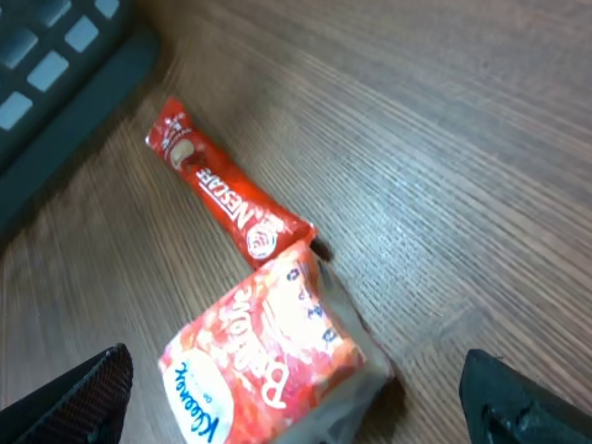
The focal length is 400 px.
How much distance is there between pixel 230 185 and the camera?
19.2 centimetres

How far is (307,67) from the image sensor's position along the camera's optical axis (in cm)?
22.6

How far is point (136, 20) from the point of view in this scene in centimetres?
29.0

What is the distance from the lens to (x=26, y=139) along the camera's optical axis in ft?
0.92

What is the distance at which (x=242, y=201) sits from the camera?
183mm

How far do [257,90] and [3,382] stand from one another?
0.738ft

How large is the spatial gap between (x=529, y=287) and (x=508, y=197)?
3.4 cm

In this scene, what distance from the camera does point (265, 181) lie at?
202 mm

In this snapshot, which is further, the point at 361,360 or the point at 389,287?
the point at 389,287

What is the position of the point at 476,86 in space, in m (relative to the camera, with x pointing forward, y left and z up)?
(0.170, -0.077, 0.058)

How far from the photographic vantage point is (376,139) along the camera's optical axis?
18.2cm

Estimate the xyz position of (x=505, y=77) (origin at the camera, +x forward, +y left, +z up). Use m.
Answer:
(0.166, -0.087, 0.061)

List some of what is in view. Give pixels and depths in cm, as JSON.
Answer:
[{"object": "red Nescafe stick", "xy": [228, 202], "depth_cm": 18.6}, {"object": "small red-and-white Kleenex tissue pack", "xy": [263, 358], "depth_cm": 12.3}]

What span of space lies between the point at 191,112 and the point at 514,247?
8.02 inches

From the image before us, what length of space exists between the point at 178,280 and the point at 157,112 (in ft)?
0.45

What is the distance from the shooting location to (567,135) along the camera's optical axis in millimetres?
144

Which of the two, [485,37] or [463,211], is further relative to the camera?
[485,37]
